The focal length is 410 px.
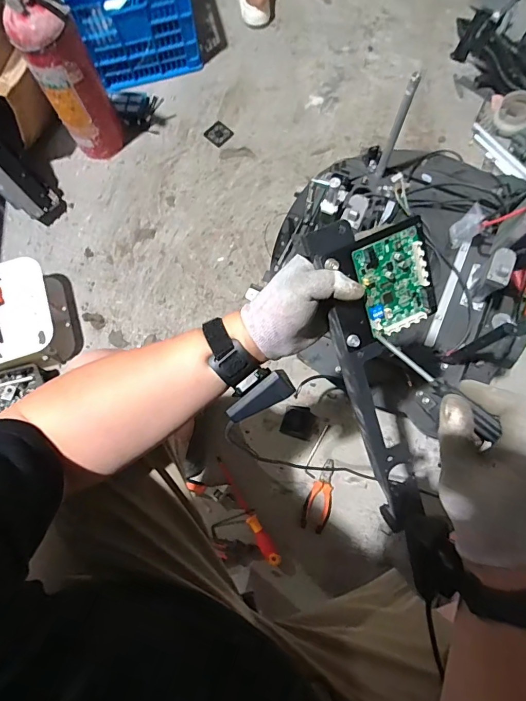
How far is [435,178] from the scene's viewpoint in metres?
0.913

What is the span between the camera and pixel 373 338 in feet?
1.310

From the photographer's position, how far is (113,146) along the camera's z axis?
1.131 m

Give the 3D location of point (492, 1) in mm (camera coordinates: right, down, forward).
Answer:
(678, -1031, 1202)

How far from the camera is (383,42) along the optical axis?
1.237 meters

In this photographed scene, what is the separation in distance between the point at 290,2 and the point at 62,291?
1124mm

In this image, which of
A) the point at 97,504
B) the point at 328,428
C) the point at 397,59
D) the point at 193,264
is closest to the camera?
the point at 97,504

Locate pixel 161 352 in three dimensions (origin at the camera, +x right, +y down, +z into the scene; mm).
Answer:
(-94, 2, 378)

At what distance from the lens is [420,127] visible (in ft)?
3.780

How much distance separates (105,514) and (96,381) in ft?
0.428

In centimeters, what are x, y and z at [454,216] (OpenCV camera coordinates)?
(42.2, -29.4, 89.5)

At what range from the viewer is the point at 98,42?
108.4cm

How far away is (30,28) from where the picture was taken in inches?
32.06

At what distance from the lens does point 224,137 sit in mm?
1148

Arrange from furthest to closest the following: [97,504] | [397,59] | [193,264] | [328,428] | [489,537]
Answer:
[397,59] > [193,264] > [328,428] > [97,504] > [489,537]

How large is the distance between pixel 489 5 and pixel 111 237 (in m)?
1.299

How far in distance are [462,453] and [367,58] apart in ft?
4.307

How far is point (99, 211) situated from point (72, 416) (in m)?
0.916

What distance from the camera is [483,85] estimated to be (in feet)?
3.755

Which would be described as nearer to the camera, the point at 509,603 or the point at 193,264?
the point at 509,603

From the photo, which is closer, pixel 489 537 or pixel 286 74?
pixel 489 537

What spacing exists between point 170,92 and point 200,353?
1124 millimetres

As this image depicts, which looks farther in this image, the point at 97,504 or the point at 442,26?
the point at 442,26
